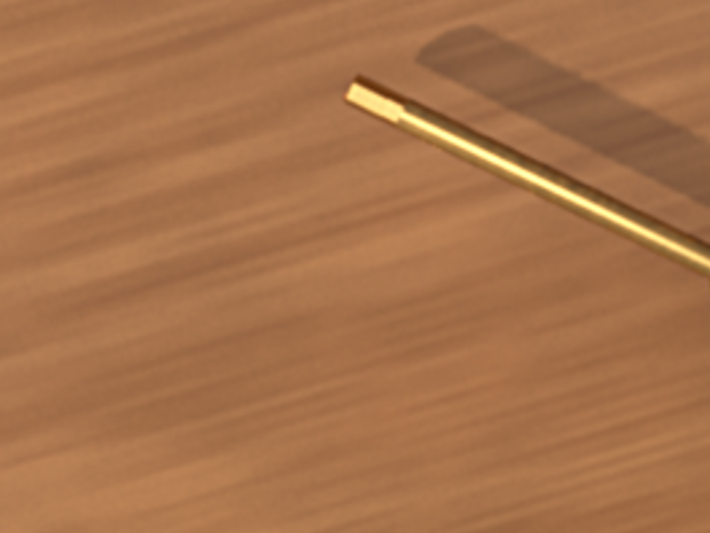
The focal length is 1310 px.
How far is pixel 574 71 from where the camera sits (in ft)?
0.780

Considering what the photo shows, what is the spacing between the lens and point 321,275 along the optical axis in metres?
0.257

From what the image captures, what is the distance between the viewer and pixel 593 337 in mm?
252

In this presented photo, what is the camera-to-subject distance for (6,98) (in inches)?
10.05

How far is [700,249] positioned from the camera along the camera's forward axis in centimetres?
23.3

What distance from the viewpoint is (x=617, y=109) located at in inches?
9.39

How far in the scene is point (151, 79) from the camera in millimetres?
250
